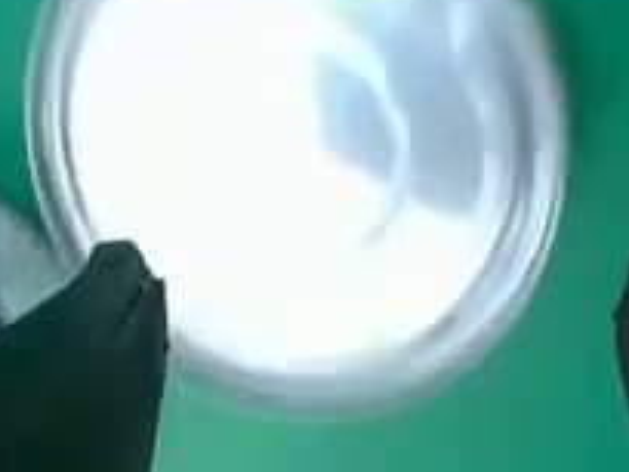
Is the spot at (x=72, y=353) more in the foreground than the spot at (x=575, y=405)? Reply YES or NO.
YES.
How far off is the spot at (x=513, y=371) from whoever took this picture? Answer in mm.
Approx. 194 millimetres.
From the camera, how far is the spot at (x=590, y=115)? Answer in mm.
Approx. 174 millimetres.
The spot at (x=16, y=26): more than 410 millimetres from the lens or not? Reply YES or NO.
NO.
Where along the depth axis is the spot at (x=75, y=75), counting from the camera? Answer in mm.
Approx. 191 millimetres.
